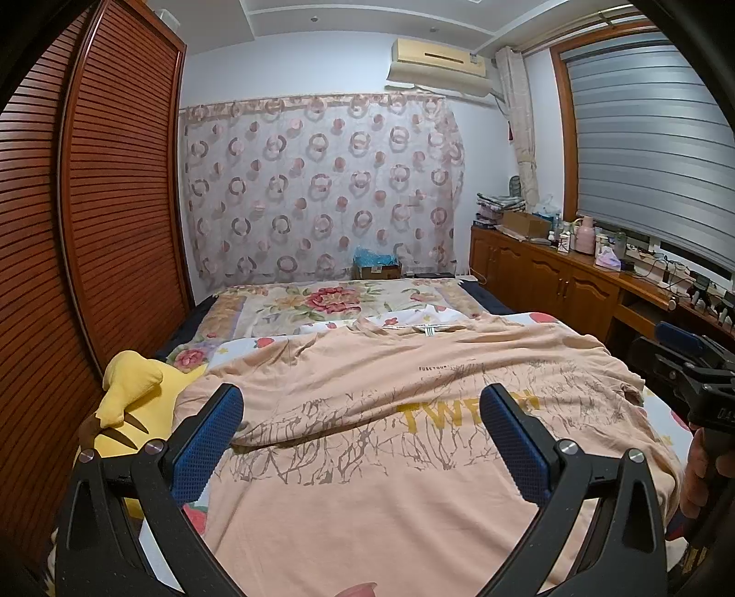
What distance separates the surface at (450,504) from the camera?
A) 0.19 m
B) 0.29 m
Answer: A
In terms of distance from the camera, does the surface at (169,219) exceed the surface at (213,175)?
A) No
B) Yes
Answer: A
Work out how far the surface at (373,156) is from the surface at (450,504).
A) 4.08 m
B) 2.18 m
Answer: B
